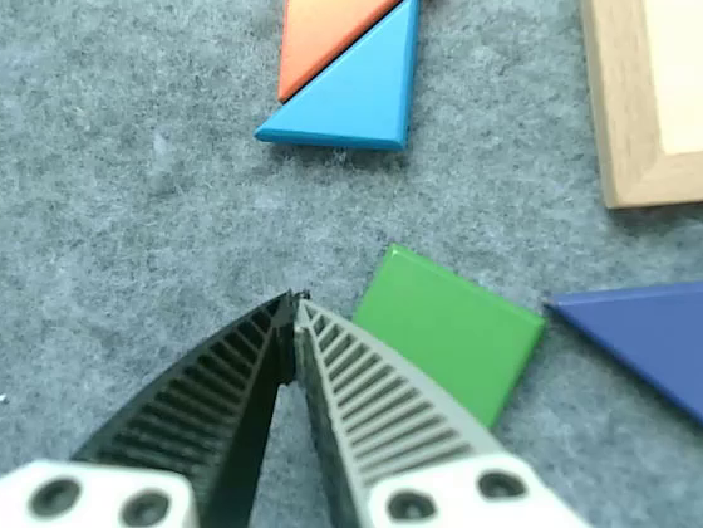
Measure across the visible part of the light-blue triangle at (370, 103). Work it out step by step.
Real span ≈ 2.5 cm
Opposite edges: (333, 61), (405, 144)
Span in the image = √((405 - 333)² + (144 - 61)²) = 110 px
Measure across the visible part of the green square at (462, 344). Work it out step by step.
Real span ≈ 3.5 cm
Opposite edges: (364, 295), (518, 373)
Span in the image = √((518 - 364)² + (373 - 295)²) = 173 px
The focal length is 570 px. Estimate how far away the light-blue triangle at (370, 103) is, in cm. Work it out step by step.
Distance = focal length × real span / span in the image = 570 × 2.5 / 110 = 13.0 cm
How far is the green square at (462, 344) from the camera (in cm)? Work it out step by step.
Distance = focal length × real span / span in the image = 570 × 3.5 / 173 = 11.5 cm
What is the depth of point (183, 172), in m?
0.140
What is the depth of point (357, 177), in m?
0.133
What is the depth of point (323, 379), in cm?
9.8
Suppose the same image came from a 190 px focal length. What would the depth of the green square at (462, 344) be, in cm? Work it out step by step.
Distance = focal length × real span / span in the image = 190 × 3.5 / 173 = 3.8 cm
